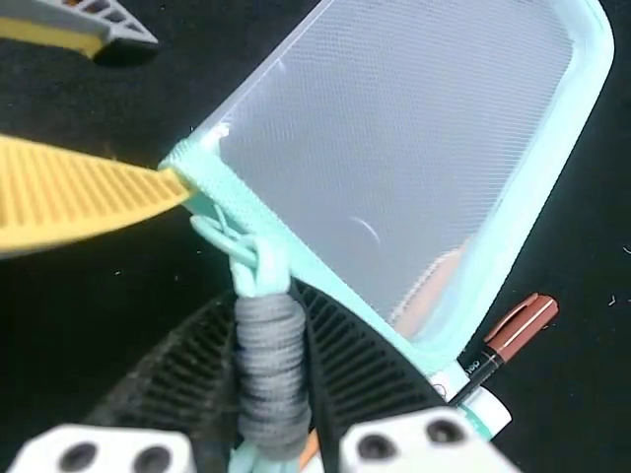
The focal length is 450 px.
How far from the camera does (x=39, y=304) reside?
0.176 meters

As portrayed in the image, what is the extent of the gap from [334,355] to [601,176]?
8.32 inches

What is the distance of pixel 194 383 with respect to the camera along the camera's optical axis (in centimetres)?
9.0

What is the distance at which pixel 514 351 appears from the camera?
211mm

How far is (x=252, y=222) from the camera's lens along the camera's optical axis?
14.1 cm

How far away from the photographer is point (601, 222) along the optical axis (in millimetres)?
237

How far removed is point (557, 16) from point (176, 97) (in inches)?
7.76

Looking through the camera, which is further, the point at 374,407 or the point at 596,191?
the point at 596,191

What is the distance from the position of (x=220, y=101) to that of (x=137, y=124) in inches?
1.40

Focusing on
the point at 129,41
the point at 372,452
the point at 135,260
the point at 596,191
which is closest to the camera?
the point at 372,452

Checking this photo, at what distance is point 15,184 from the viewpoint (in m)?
0.090

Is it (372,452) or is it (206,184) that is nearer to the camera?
(372,452)

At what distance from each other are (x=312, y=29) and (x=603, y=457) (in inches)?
10.42

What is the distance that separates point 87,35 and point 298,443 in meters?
0.115

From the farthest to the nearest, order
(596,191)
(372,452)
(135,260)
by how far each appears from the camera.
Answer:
(596,191)
(135,260)
(372,452)

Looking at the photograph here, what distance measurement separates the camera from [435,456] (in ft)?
0.237

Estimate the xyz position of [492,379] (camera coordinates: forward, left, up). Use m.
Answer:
(0.221, -0.090, -0.074)

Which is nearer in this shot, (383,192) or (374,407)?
(374,407)

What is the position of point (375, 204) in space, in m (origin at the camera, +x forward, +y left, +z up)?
(0.207, -0.030, 0.012)

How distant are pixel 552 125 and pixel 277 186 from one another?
0.146 metres

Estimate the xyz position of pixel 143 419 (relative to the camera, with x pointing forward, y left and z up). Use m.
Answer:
(0.082, 0.030, -0.034)

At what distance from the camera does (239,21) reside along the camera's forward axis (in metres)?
0.194

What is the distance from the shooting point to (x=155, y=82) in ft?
0.611
